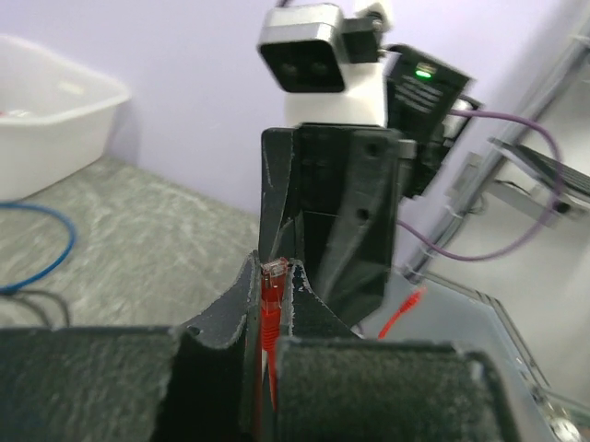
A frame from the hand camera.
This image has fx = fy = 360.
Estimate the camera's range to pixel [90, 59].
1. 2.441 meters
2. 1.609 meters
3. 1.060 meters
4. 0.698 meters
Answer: 4
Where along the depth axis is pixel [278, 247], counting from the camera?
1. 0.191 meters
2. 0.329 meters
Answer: 1
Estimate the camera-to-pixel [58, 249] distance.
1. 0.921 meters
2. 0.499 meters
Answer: 2
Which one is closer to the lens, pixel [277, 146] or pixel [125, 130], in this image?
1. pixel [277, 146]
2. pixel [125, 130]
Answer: 1
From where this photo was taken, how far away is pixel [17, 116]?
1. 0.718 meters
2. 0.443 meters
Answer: 1
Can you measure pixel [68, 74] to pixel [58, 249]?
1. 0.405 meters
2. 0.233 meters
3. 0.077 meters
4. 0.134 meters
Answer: 1
